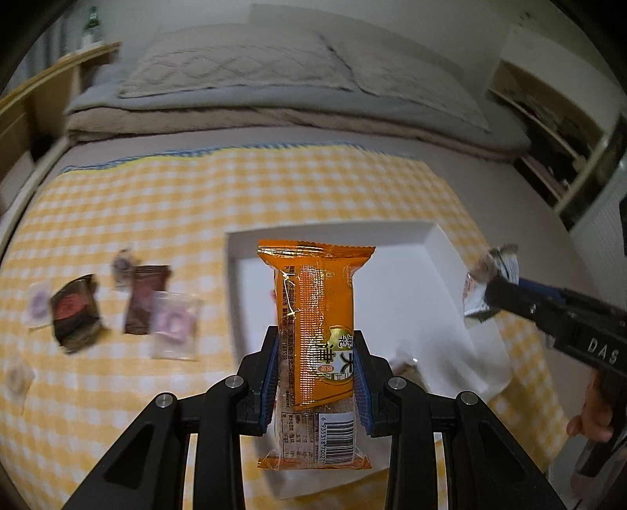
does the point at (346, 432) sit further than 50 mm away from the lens Yep.
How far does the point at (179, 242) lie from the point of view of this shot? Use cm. 30.0 cm.
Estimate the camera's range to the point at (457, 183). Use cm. 58.5 cm.
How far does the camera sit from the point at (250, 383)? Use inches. 3.1 in.
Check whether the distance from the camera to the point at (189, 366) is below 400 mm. Yep.
